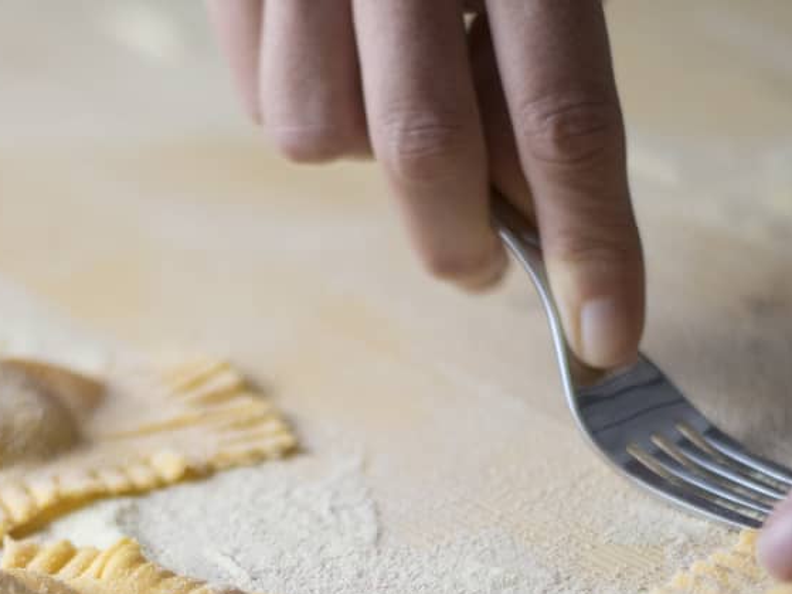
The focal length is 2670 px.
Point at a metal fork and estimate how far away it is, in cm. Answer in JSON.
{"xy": [652, 418], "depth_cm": 38.9}
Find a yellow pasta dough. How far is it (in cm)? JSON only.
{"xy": [10, 455], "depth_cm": 39.3}
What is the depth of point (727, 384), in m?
0.406
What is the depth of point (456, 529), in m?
0.377
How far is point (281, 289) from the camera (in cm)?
44.2
